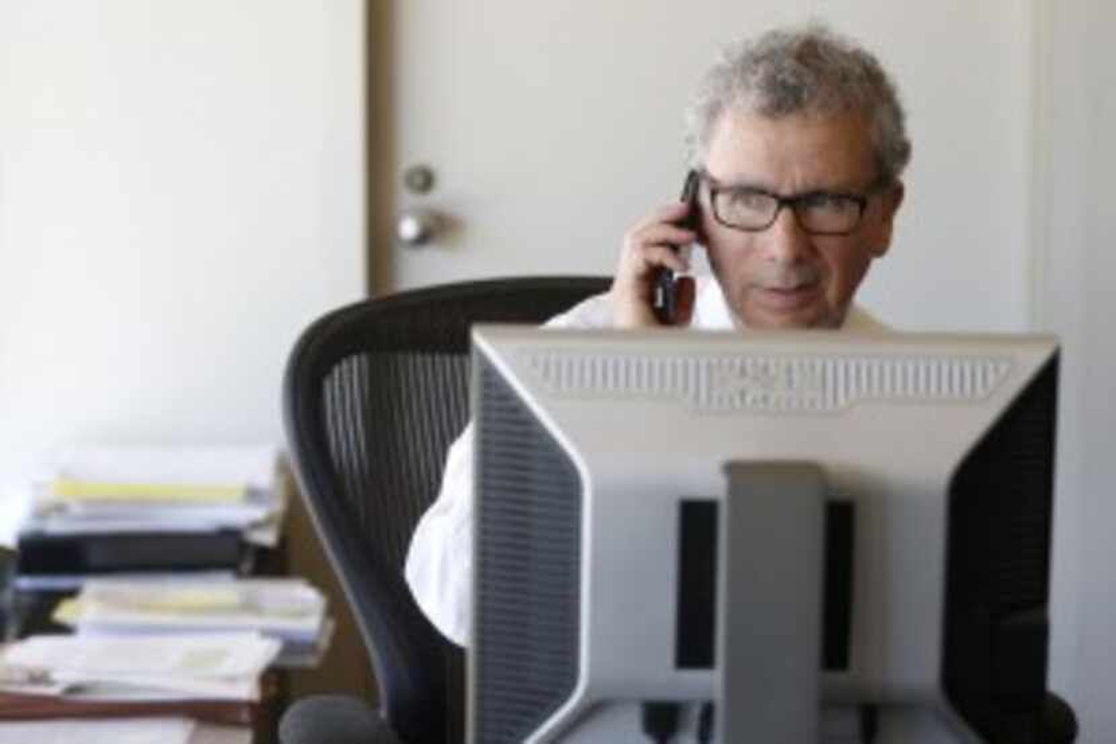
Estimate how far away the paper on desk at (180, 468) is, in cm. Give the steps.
Opposite edges: (56, 459), (277, 465)
Actual span: about 30.8 cm
Span in pixels = sqrt((277 - 56)^2 + (465 - 459)^2) = 221 px
Focal length: about 2960 px
Depth = focal length * actual span / span in pixels = 2960 * 30.8 / 221 = 412.5 cm
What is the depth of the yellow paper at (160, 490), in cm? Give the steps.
Opposite edges: (48, 489), (248, 492)
Actual span: about 26.9 cm
Span in pixels = sqrt((248 - 48)^2 + (492 - 489)^2) = 200 px
Depth = focal length * actual span / span in pixels = 2960 * 26.9 / 200 = 398.1 cm
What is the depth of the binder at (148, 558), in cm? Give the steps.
Opposite edges: (16, 556), (252, 552)
Actual span: about 31.4 cm
Span in pixels = sqrt((252 - 16)^2 + (556 - 552)^2) = 236 px
Depth = focal length * actual span / span in pixels = 2960 * 31.4 / 236 = 393.8 cm
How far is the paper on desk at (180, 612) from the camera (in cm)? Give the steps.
Opposite edges: (76, 600), (328, 612)
Actual span: about 31.9 cm
Span in pixels = sqrt((328 - 76)^2 + (612 - 600)^2) = 252 px
Depth = focal length * actual span / span in pixels = 2960 * 31.9 / 252 = 374.7 cm
